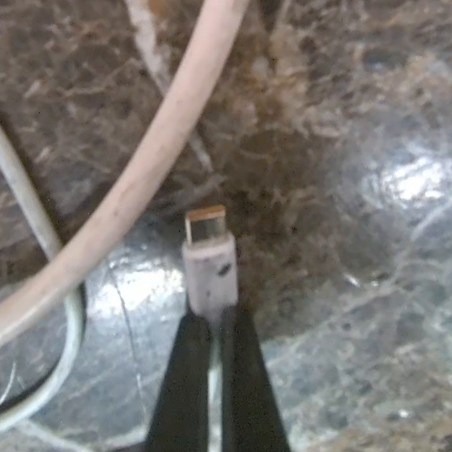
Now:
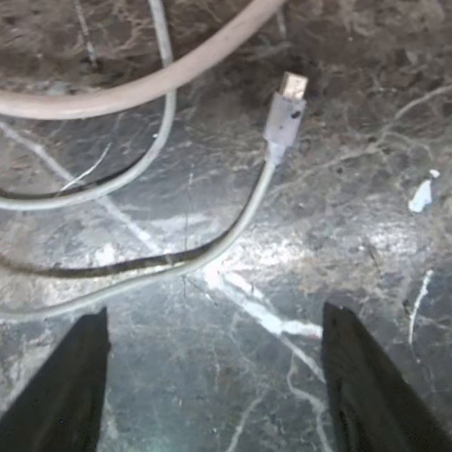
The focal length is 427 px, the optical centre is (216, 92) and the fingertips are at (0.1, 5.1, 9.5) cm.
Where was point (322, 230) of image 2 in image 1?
[342, 404]
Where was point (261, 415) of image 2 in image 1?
out of view
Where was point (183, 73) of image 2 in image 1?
[71, 276]
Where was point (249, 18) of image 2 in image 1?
[140, 174]
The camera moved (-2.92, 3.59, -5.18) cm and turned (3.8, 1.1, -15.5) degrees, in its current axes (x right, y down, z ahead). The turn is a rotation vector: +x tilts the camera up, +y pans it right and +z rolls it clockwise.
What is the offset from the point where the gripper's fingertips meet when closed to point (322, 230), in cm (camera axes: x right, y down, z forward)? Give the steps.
Same point in image 1: (342, 404)
Lens distortion: small
Corrected for the turn = (342, 404) rotated by (-3.8, -1.1, 15.5) degrees = (244, 471)
Disparity in y = 471 − 230 = 241 px
Pixels from centre = 471 − 92 = 379 px
Depth = (focal length × move down − pixels from centre × move ahead) / disparity = (427 × 3.59 − 379 × (-5.18)) / 241 = (1532.93 − (-1963.22)) / 241 = 3496.15 / 241 = 14.5 cm
Right of the camera ≈ 3.6 cm
Down from the camera ≈ 4.4 cm
Offset = (right, down, depth) − fingertips = (3.6, 4.4, 14.5) − (0.1, 5.1, 9.5) = (3.5, -0.7, 5.0) cm
Between the fingers? no
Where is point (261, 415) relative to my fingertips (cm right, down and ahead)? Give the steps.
Same point in image 1: out of view, so can't triangulate
Estimated depth ≈ 16.5 cm
Right of the camera ≈ 1.8 cm
Down from the camera ≈ 11.7 cm
Offset = (right, down, depth) − fingertips = (1.8, 11.7, 16.5) − (0.1, 5.1, 9.5) = (1.7, 6.6, 7.0) cm
Between the fingers? no
